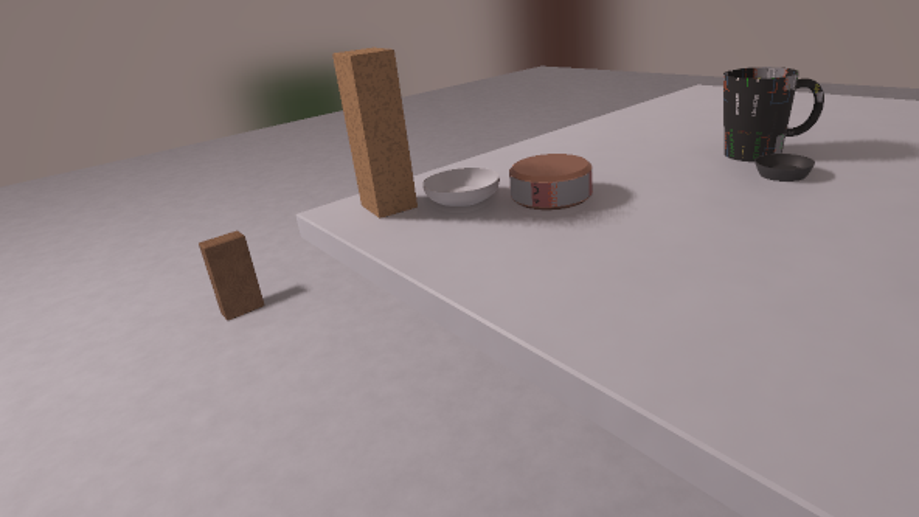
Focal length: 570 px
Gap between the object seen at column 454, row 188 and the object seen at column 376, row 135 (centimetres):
0.9
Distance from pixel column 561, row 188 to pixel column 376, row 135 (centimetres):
18.7
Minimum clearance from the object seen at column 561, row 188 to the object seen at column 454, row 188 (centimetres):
1.1
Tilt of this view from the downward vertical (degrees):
64
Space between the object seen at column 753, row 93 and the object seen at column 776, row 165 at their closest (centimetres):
1.7
